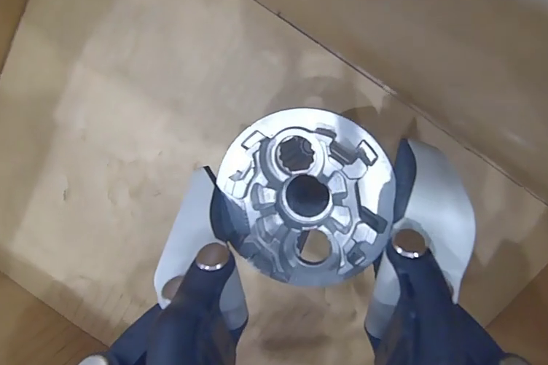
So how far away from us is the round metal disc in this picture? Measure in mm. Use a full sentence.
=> The depth at the round metal disc is 109 mm.
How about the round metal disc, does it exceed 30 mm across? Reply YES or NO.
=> YES.
